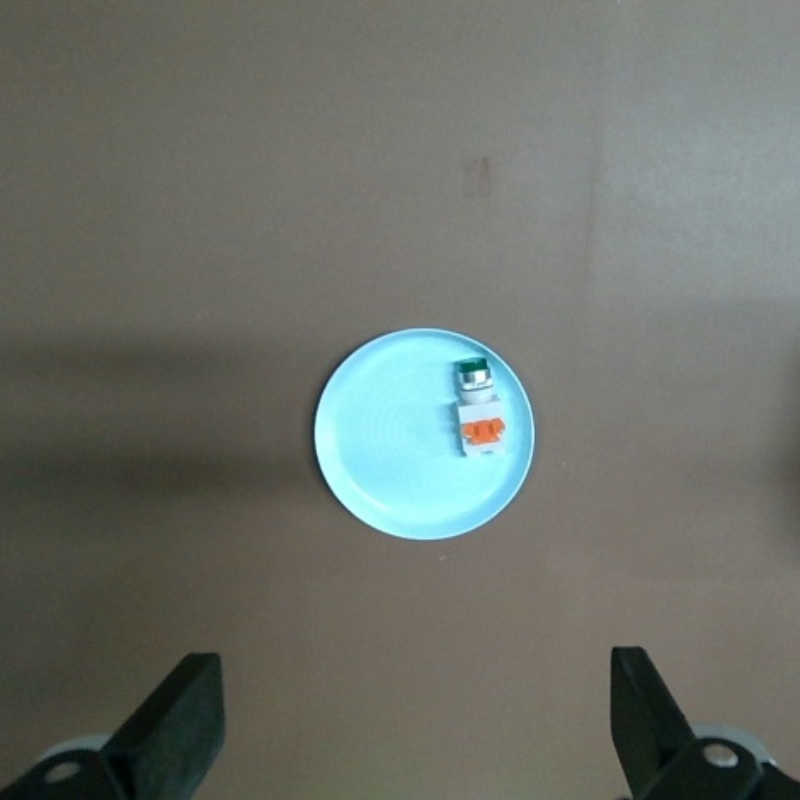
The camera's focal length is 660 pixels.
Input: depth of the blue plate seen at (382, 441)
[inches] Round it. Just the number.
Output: 22
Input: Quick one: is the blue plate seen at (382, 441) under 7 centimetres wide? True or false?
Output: false
